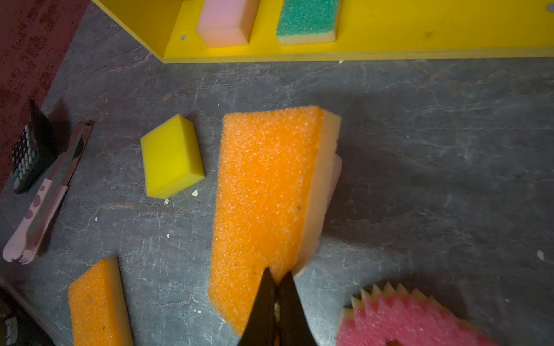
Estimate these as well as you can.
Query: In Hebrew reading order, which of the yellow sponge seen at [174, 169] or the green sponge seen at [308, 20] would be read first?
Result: the green sponge
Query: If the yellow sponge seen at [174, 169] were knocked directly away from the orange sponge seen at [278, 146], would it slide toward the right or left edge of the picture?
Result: left
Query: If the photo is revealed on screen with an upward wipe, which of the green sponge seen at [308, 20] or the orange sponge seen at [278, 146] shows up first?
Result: the orange sponge
